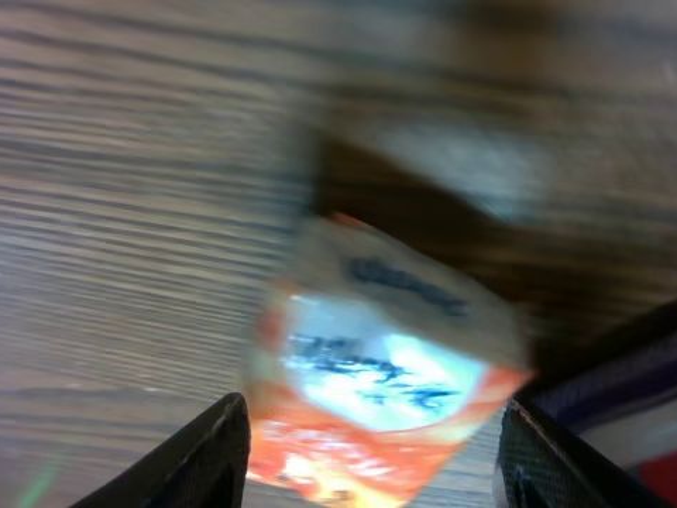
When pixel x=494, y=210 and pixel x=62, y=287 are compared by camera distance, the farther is pixel x=62, y=287.
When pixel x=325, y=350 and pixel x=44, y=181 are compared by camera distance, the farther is pixel x=44, y=181.
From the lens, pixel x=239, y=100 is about 3.6 inches away.
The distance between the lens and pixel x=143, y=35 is 3.5 inches.
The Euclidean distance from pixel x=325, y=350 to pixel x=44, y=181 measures 3.3 inches.
